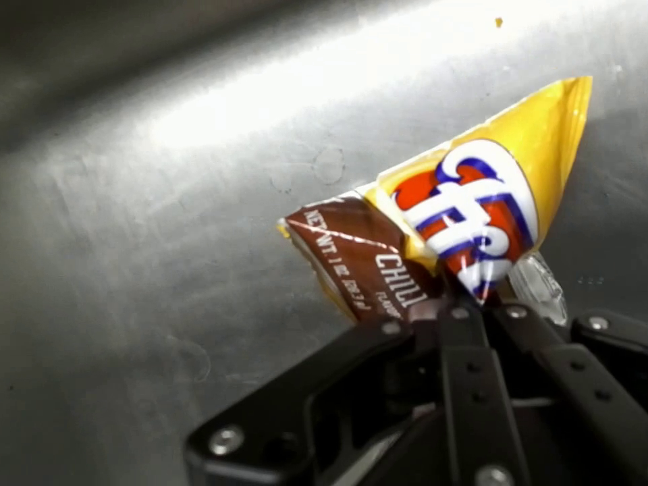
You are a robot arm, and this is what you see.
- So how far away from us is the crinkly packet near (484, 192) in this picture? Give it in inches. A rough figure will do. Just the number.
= 5
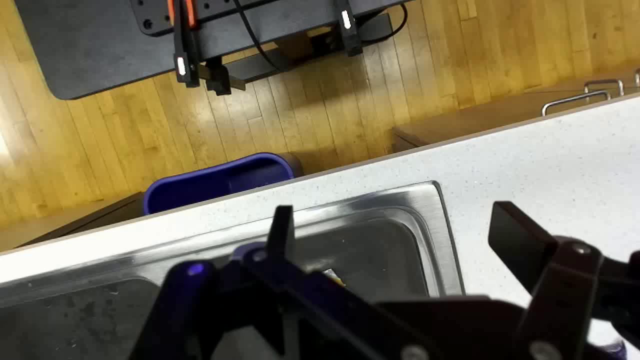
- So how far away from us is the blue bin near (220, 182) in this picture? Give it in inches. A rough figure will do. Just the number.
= 41
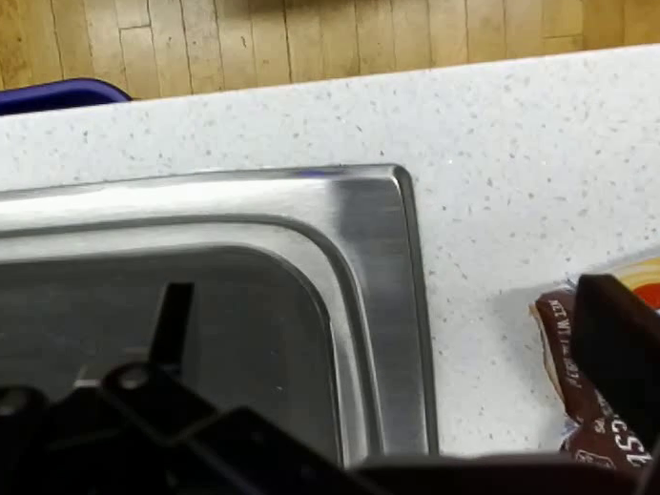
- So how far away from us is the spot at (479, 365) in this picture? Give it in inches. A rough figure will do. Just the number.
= 14
